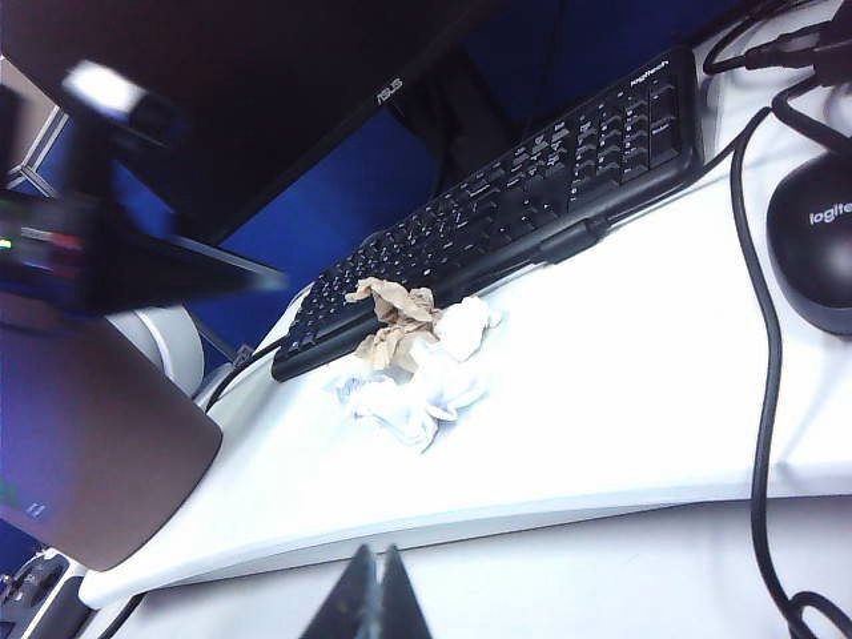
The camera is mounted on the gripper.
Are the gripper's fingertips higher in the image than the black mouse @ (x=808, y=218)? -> no
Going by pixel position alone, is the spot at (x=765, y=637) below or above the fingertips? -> below
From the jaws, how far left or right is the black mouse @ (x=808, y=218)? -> right by 13.4 cm
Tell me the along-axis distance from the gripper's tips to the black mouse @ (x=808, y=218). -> 13.5 cm
